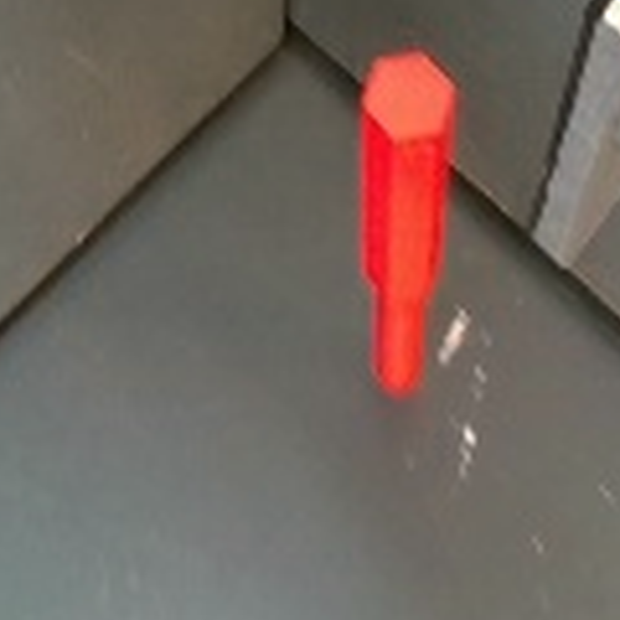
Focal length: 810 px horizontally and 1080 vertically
Q: What distance is the surface at <111, 410> from the camera at?
A: 276 mm
Q: How far does the camera sit from the surface at <503, 328>?
A: 280 mm
Q: How far back from the lens is the surface at <38, 421>?
A: 276 mm
Q: How far is the surface at <74, 493> from where the picture was taken?
A: 265 mm
